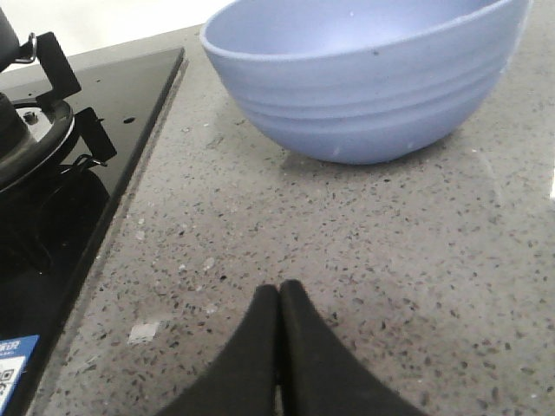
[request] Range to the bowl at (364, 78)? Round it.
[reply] approx. 6 inches
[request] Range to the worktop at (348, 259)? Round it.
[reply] approx. 7 inches
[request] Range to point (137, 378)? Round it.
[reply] approx. 6 inches
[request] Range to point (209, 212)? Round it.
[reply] approx. 8 inches
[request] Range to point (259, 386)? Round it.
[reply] approx. 3 inches
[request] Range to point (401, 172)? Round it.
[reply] approx. 8 inches
